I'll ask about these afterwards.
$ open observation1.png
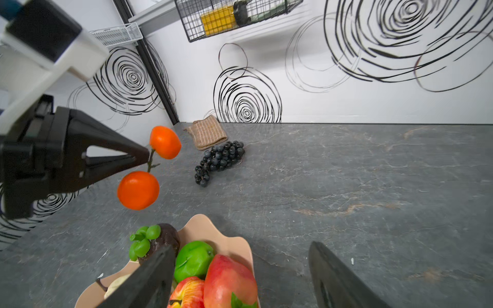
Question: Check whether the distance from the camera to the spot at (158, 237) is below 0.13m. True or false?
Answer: false

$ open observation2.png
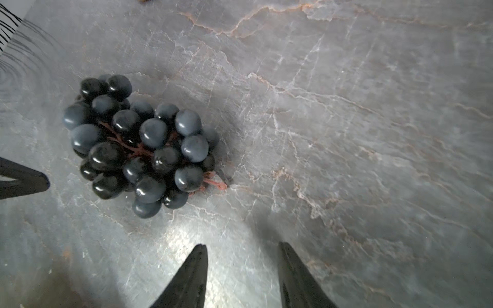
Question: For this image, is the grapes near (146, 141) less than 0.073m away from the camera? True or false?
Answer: false

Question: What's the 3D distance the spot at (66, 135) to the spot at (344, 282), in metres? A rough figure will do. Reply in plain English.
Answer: It comes to 0.32m.

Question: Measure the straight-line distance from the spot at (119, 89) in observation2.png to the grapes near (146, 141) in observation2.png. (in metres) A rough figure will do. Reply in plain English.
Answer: Roughly 0.06m.

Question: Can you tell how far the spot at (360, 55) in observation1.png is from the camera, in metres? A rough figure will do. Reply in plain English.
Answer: It's roughly 0.46m from the lens.

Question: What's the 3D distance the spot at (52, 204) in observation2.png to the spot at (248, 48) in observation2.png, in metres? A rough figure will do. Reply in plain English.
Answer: It comes to 0.28m.

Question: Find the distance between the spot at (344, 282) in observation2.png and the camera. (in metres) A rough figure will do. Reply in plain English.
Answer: Roughly 0.10m.

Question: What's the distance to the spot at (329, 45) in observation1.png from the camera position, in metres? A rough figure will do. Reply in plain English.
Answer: 0.48m, roughly.

